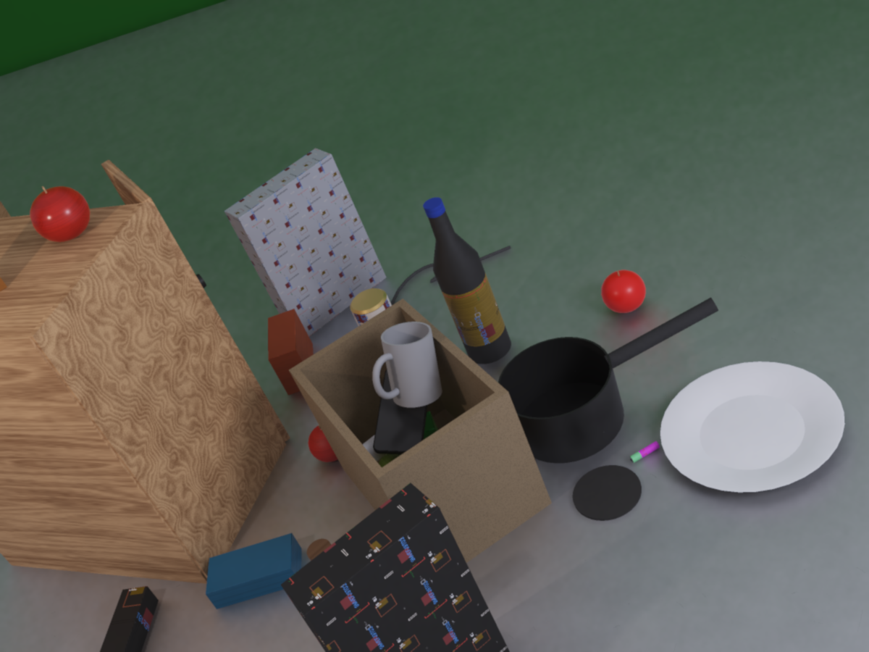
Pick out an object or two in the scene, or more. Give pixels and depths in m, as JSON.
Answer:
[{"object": "coaster", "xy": [607, 492], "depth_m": 1.481}, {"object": "mug", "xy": [409, 365], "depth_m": 1.481}]

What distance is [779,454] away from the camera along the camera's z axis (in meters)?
1.435

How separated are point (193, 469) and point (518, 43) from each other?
153.7 centimetres

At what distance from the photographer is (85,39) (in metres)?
3.783

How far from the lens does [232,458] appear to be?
1658mm

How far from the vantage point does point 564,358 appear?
1642 millimetres

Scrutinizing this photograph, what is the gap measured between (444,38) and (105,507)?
1.727 m

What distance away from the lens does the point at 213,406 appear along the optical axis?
1620 mm

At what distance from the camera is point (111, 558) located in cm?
164.7

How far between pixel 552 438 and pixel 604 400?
0.091m

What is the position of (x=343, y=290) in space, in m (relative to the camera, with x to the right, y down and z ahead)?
(-0.170, -0.067, 2.017)

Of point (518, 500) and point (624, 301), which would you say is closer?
point (518, 500)

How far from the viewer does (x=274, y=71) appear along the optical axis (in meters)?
3.057

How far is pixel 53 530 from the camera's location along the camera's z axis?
1645 mm

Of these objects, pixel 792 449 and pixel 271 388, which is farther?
pixel 271 388

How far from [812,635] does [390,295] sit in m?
1.030

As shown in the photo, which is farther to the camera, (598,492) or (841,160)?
(841,160)

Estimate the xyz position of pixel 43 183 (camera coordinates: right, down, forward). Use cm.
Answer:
(-108.5, -39.4, 298.3)
